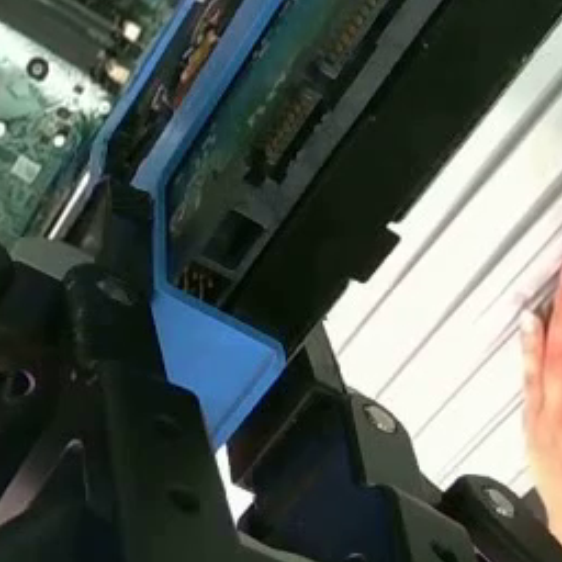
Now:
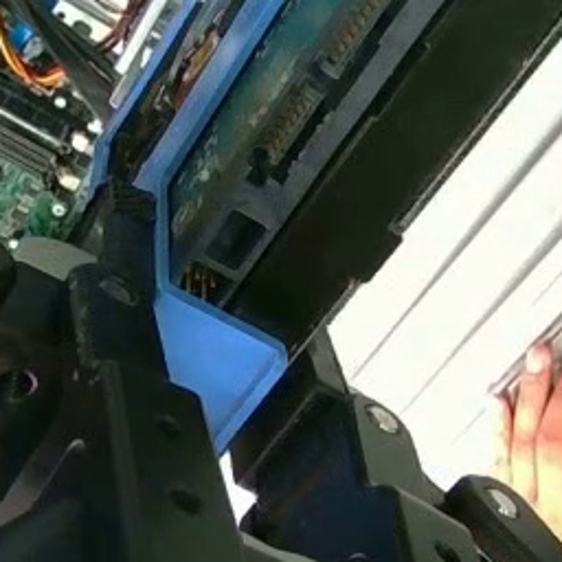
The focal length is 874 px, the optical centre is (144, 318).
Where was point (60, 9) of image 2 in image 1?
out of view
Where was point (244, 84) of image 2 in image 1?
on the gripper
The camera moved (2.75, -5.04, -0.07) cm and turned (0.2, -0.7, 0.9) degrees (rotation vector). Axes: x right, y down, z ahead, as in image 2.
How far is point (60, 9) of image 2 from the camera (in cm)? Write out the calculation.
In image 1: out of view, so can't triangulate
Depth: about 36.3 cm
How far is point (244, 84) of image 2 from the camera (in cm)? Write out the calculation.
In image 1: it moves with the camera, so can't triangulate
Depth: about 13.6 cm
